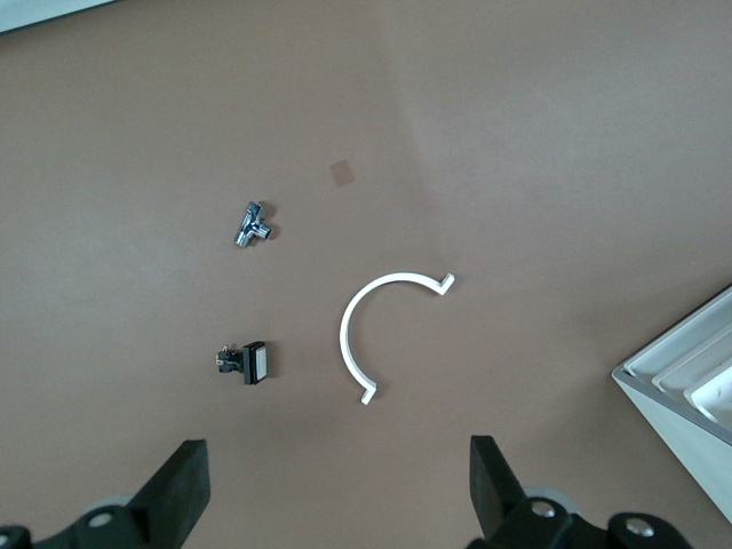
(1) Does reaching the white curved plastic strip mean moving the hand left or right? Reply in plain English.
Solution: Right, that's it.
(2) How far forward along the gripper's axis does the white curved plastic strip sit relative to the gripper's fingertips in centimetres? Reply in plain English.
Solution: 40.9 cm more.
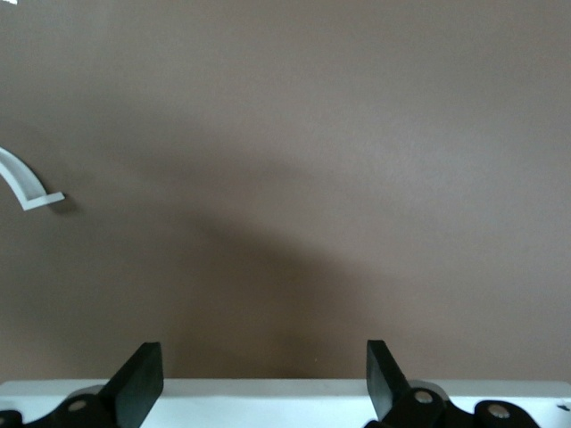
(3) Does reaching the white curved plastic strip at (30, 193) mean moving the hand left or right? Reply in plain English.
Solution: Left, that's it.
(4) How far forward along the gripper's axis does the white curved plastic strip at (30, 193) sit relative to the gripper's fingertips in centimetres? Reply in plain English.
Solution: 16.9 cm more.
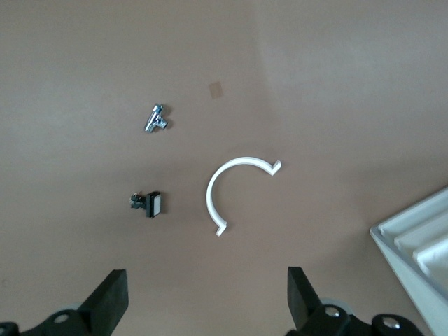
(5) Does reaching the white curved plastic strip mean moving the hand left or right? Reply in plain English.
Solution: Right, that's it.
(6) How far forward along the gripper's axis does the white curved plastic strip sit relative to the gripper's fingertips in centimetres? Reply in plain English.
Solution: 39.3 cm more.
